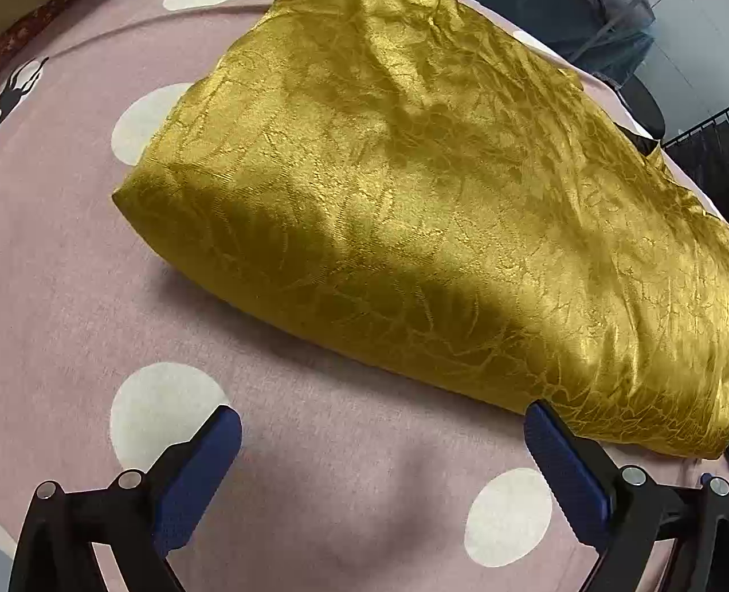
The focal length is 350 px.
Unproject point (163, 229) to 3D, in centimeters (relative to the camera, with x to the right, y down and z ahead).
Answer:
(-6.9, -2.3, 10.6)

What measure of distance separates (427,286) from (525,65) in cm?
17.3

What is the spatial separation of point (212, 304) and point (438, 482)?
14.6cm

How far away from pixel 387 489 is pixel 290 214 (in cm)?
13.7

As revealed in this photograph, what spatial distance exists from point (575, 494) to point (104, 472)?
0.658 ft

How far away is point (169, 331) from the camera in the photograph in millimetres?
152

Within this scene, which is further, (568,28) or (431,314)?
(568,28)

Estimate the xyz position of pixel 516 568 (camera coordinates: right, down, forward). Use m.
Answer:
(0.093, 0.173, 0.159)

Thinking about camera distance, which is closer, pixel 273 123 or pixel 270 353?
pixel 273 123

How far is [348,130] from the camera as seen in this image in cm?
11.2

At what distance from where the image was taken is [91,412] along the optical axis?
13.3 cm

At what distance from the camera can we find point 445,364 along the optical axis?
136mm

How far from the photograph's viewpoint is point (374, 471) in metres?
0.158

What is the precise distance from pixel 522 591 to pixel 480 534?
0.070 m

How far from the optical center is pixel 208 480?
0.084m

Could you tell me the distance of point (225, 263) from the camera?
113 millimetres

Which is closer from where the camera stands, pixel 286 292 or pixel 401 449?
pixel 286 292

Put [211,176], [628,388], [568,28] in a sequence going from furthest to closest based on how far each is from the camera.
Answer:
1. [568,28]
2. [628,388]
3. [211,176]

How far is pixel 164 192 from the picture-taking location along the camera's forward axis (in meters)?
0.096

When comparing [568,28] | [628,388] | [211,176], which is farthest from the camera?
[568,28]

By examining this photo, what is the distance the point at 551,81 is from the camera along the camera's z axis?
0.177 m

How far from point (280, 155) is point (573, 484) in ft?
0.420

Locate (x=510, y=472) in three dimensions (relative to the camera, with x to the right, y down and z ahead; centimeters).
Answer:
(8.5, 10.3, 17.5)
